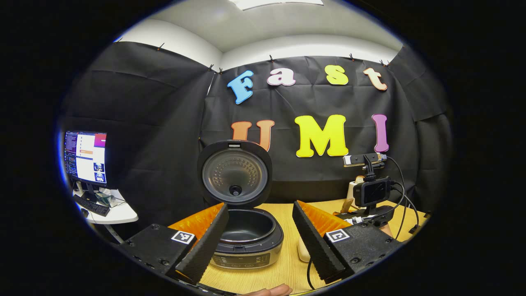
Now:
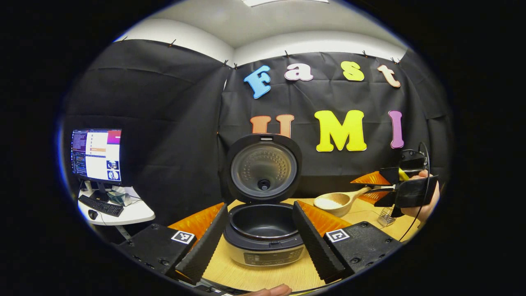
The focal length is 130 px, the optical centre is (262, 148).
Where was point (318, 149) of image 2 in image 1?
[298, 154]
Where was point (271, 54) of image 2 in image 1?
[257, 58]
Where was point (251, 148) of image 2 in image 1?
[220, 154]
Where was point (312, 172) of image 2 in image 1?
[292, 178]
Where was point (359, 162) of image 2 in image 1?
[341, 167]
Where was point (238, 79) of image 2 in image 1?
[222, 84]
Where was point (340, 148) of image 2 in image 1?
[320, 153]
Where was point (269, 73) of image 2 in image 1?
[252, 78]
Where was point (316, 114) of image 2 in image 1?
[296, 119]
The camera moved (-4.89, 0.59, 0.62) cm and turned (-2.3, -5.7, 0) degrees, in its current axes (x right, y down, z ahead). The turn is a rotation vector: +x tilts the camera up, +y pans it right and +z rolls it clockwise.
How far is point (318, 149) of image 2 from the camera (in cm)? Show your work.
Match in image 1: (298, 154)
Lens distortion: small
Corrected for the turn = (298, 154) rotated by (2.3, 5.7, 0) degrees = (312, 149)
Shift in x = 312 - 318 = -6 px, too small to triangulate
Depth by eye ≈ 75.2 cm
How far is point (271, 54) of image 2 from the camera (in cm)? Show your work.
Match in image 1: (257, 58)
Lens distortion: too large to triangulate
Depth by eye ≈ 94.8 cm
